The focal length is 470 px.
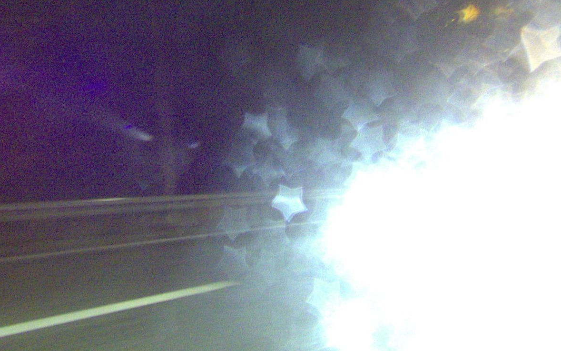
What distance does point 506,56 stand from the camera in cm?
3151

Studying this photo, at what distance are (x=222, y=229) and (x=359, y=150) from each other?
14202 mm

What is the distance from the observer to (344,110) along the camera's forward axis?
136 ft

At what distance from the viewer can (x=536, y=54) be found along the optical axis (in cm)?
3206

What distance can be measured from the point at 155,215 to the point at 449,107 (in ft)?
189

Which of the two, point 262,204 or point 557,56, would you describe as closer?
point 262,204

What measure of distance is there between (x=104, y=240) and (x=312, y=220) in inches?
223

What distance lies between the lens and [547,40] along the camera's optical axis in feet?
93.2

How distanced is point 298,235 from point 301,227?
1.51 m

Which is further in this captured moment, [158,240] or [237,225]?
[237,225]

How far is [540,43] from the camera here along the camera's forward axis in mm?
31853

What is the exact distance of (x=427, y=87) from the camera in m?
60.2

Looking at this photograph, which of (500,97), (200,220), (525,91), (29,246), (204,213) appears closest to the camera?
(29,246)

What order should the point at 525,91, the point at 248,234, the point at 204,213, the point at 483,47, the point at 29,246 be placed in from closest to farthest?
the point at 29,246, the point at 248,234, the point at 204,213, the point at 525,91, the point at 483,47

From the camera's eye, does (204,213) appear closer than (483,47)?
Yes

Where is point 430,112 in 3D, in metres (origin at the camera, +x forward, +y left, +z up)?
(52.62, -16.05, 6.53)

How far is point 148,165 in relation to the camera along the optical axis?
25149 millimetres

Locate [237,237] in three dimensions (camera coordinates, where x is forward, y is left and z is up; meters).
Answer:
(9.69, 0.91, -1.23)

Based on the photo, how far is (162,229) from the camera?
10401mm

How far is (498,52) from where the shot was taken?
104ft

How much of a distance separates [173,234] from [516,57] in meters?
25.8

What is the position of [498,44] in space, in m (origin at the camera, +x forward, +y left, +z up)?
(31.39, -13.77, 8.06)

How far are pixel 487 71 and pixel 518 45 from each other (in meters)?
2.21
